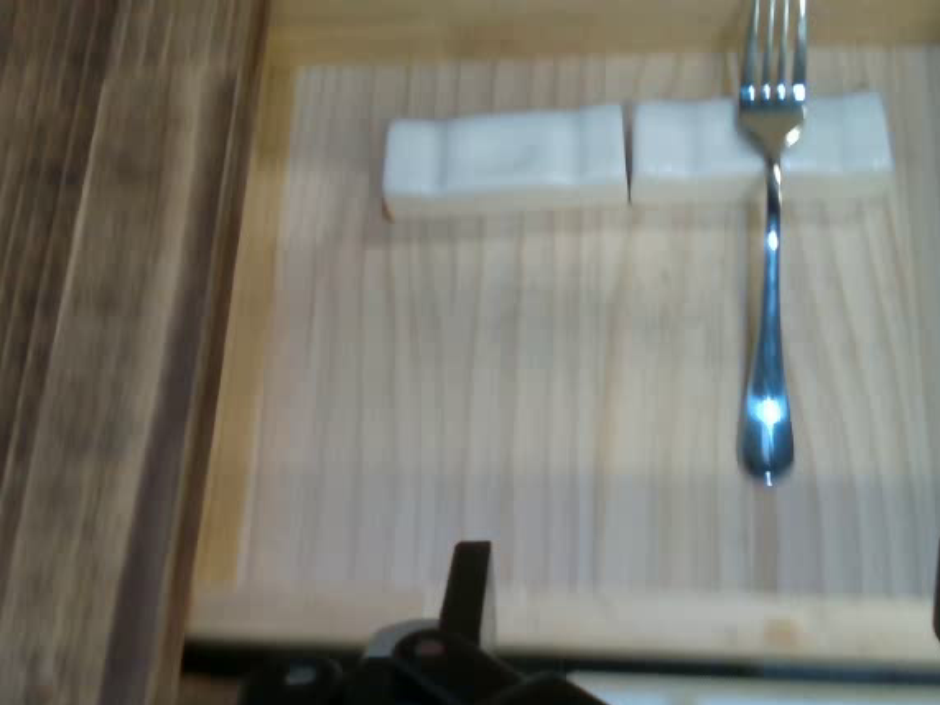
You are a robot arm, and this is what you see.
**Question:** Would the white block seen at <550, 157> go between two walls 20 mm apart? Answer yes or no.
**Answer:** no

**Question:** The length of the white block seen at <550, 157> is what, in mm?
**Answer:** Roughly 103 mm.

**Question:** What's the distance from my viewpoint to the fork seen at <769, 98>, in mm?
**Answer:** I'd say 414 mm.

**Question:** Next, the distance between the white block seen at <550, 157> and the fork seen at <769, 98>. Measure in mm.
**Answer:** roughly 93 mm

